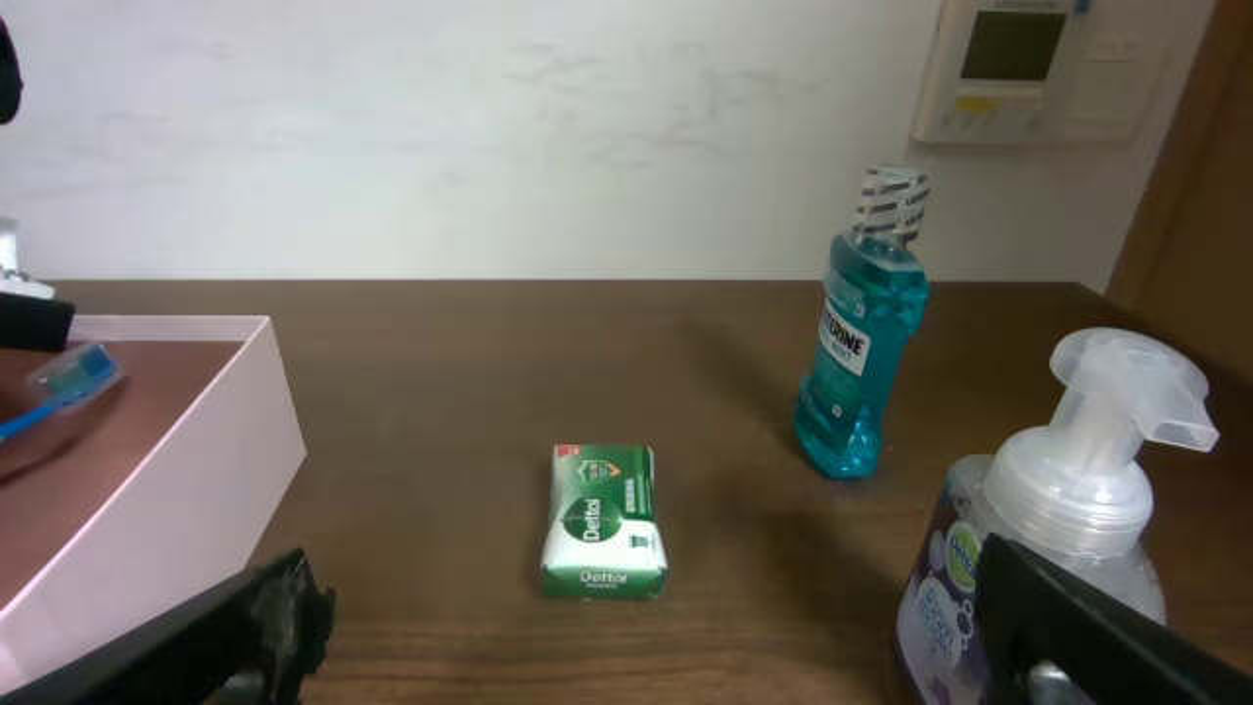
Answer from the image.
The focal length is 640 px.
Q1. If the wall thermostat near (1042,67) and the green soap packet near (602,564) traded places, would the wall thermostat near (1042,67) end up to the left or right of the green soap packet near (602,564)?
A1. left

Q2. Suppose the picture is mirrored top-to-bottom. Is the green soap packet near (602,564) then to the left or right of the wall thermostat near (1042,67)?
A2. left

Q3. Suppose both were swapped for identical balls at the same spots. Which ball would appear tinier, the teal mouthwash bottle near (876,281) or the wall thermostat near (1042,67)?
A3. the wall thermostat

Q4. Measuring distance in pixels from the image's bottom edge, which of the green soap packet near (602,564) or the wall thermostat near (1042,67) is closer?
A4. the green soap packet

